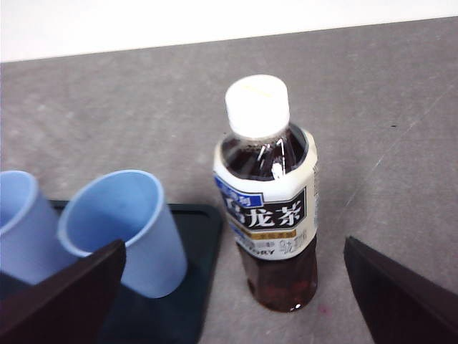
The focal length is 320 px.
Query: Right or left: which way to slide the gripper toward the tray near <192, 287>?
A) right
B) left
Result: B
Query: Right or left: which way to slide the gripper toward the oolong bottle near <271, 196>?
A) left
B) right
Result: B
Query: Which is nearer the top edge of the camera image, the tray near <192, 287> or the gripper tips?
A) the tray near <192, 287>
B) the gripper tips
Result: B
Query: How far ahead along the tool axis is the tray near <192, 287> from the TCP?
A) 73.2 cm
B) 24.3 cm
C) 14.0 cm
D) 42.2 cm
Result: C
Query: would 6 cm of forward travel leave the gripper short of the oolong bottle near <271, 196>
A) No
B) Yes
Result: A
